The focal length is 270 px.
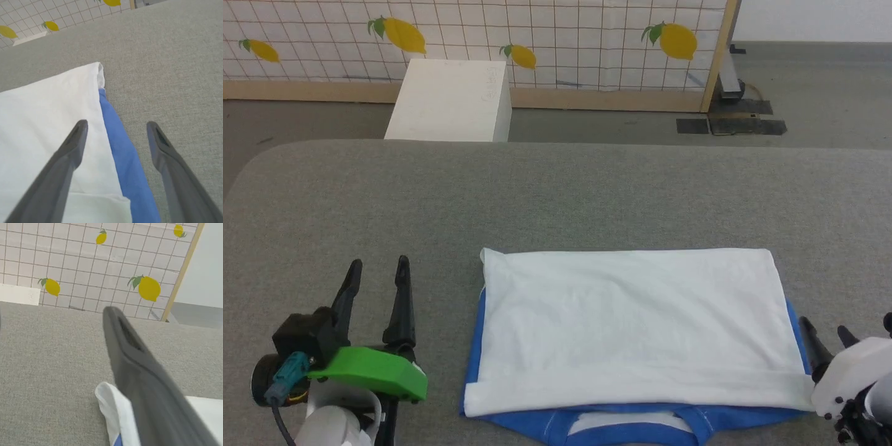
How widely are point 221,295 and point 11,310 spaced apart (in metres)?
1.080

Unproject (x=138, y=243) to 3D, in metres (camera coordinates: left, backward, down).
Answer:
(-0.088, -0.903, -0.299)

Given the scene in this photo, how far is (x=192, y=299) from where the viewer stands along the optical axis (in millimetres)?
1274

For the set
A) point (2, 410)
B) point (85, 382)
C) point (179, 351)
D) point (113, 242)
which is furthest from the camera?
point (113, 242)

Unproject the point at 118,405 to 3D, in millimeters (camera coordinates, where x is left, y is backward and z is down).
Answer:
(-5, -282, 68)

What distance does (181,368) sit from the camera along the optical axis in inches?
15.07

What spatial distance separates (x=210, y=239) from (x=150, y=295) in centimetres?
33.9

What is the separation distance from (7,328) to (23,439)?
0.565 ft

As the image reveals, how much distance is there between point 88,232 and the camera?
85.2 centimetres

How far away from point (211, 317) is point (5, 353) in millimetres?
1183

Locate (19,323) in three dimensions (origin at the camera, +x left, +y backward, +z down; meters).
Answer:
(0.132, -0.378, -0.014)

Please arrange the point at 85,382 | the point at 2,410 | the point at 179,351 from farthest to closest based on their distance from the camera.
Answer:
the point at 179,351 > the point at 85,382 > the point at 2,410

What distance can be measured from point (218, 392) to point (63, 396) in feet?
0.606

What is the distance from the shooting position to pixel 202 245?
1.126 m

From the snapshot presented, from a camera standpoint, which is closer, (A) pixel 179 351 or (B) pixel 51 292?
(A) pixel 179 351

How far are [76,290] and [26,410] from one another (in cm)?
74.5

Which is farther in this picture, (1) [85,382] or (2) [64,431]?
(1) [85,382]

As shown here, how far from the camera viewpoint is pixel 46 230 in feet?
2.694

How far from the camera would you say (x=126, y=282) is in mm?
980

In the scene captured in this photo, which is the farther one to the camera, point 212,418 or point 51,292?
point 51,292

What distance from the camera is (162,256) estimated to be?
0.947 m

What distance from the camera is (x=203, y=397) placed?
1.122 ft

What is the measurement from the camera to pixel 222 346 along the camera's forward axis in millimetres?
462
